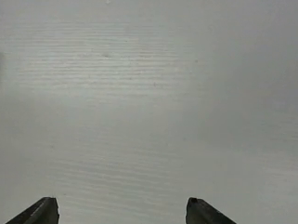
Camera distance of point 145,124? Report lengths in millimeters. Approximately 267 mm
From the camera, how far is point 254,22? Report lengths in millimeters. Approximately 258 mm
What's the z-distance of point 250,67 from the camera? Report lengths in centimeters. Approximately 25.5 cm
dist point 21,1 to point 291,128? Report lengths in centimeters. Approximately 22.7 cm
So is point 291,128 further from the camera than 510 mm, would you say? No
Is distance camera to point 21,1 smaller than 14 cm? No
